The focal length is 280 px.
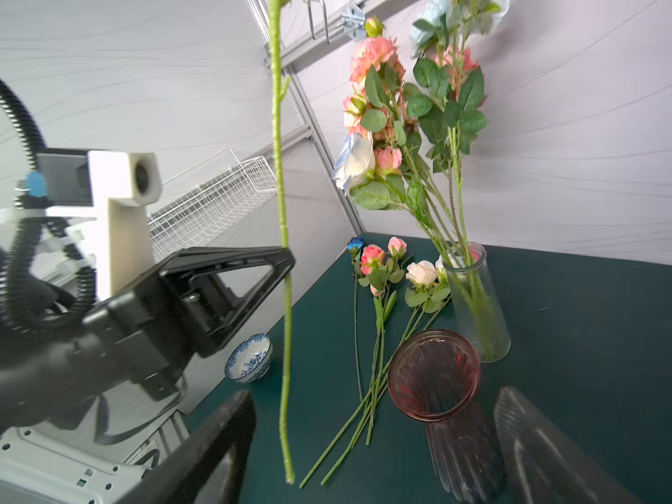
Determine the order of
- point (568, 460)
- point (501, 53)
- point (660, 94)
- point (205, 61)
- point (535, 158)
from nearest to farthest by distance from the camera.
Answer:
point (568, 460)
point (660, 94)
point (501, 53)
point (535, 158)
point (205, 61)

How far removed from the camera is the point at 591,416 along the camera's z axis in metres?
0.358

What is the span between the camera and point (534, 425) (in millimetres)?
73

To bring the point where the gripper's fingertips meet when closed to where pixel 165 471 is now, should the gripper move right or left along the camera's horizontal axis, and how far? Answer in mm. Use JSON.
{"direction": "left", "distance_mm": 54}

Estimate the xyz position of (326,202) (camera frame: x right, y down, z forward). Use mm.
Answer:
(-23, -164, 996)

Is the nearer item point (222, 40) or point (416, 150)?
point (416, 150)

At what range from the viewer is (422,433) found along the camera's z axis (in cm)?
45.2

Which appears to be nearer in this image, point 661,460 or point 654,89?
point 661,460

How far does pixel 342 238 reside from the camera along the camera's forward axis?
41.17 inches

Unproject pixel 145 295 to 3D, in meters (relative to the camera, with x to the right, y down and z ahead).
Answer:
(-0.133, 0.028, 0.220)

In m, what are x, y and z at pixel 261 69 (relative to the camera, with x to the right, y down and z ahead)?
(-0.219, -0.515, 0.877)

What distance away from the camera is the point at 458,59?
13.96 inches

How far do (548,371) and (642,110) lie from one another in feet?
1.361

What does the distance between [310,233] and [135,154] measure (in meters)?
0.780

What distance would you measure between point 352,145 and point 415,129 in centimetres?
12.2

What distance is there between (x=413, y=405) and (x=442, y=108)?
0.358 m

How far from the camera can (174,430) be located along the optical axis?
697 millimetres

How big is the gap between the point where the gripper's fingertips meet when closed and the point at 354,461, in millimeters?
463

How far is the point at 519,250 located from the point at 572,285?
14.9 cm

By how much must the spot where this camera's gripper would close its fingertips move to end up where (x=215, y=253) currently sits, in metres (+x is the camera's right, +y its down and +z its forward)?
(-0.100, -0.049, 0.128)

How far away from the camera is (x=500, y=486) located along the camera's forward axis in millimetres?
347

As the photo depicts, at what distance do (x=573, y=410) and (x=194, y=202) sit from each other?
34.24 inches

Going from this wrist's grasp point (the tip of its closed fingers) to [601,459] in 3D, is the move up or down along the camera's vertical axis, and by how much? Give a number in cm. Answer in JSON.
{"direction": "down", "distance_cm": 19.9}

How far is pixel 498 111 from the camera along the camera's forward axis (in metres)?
0.541

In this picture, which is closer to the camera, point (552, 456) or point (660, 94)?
point (552, 456)

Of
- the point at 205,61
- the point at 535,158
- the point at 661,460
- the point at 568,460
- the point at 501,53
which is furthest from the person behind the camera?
the point at 205,61

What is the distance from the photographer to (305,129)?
0.928 metres
